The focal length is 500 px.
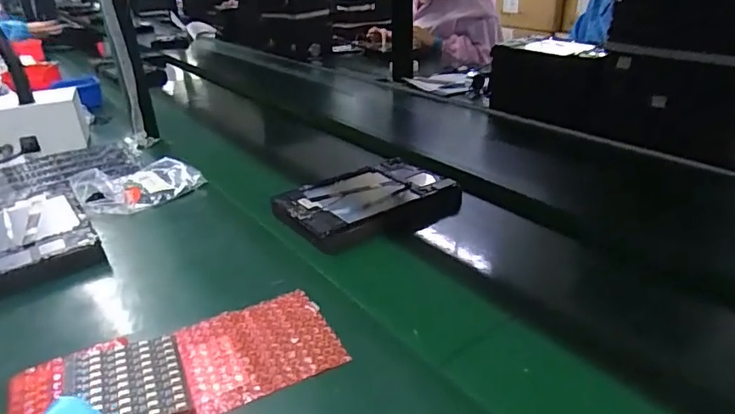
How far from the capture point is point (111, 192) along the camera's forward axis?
2.499ft

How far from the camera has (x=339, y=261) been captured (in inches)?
24.43

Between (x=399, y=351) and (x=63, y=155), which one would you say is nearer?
(x=399, y=351)

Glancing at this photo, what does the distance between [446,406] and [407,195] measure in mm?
347

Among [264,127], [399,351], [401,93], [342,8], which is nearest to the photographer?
[399,351]

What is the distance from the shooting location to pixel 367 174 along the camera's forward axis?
0.78 metres

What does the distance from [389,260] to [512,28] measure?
210.3cm

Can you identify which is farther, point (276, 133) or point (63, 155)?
point (276, 133)

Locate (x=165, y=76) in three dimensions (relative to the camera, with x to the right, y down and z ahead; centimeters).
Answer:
(-66.3, -42.8, 165.4)

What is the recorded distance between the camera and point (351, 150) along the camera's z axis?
3.299 ft

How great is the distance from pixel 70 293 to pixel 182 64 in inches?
49.46

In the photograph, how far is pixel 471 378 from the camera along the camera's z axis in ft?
1.45

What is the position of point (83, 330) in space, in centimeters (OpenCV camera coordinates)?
(-31.1, 13.5, 55.1)

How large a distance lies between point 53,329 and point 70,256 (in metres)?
0.10

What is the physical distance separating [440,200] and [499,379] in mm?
316

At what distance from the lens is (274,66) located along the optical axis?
1693 mm

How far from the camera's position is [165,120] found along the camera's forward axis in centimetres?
157.9

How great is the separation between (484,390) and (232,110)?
1.27 m

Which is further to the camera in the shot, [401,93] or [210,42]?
[210,42]

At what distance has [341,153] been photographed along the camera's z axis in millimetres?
1027

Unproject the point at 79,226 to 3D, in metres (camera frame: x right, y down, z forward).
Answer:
(-0.380, 0.026, 0.664)

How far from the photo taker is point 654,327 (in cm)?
54.6

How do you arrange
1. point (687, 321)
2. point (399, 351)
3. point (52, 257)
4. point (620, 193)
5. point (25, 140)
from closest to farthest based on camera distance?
point (399, 351), point (687, 321), point (52, 257), point (620, 193), point (25, 140)
